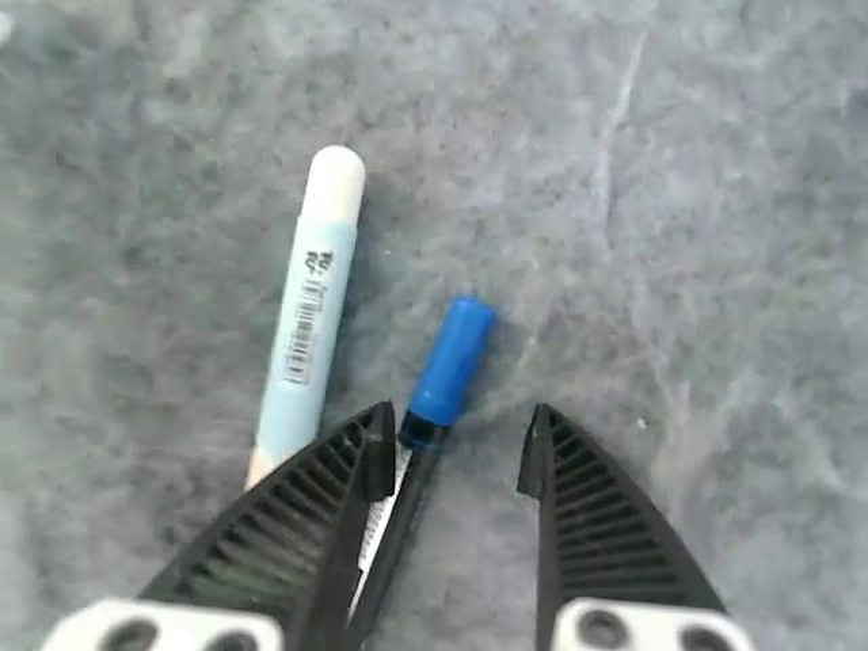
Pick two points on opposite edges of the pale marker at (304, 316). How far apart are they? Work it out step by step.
Physical size ≈ 1.2 cm
Edges: (280, 312), (338, 323)
Size in the image = sqrt((338 - 280)^2 + (323 - 312)^2) = 59 px
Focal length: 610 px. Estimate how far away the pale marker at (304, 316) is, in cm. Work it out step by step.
Distance from the camera = focal length * physical size / size in the image = 610 * 1.2 / 59 = 12.4 cm
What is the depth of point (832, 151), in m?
0.118
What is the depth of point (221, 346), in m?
0.141
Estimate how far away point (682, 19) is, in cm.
12.5
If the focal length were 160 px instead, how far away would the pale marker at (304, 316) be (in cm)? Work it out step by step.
Distance from the camera = focal length * physical size / size in the image = 160 * 1.2 / 59 = 3.3 cm
